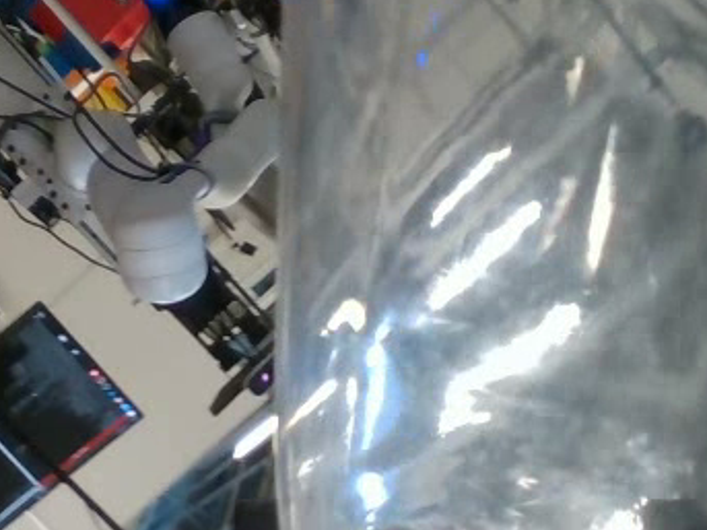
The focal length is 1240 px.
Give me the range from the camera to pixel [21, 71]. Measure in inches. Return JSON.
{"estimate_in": 71.7}
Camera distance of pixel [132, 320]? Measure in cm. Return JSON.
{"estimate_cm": 519.2}
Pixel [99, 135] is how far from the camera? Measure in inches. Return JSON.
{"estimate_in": 58.9}
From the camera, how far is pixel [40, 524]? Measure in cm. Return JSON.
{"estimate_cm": 590.9}
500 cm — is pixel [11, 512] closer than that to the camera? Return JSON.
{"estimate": true}
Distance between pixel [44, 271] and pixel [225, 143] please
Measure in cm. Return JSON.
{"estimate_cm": 341.8}
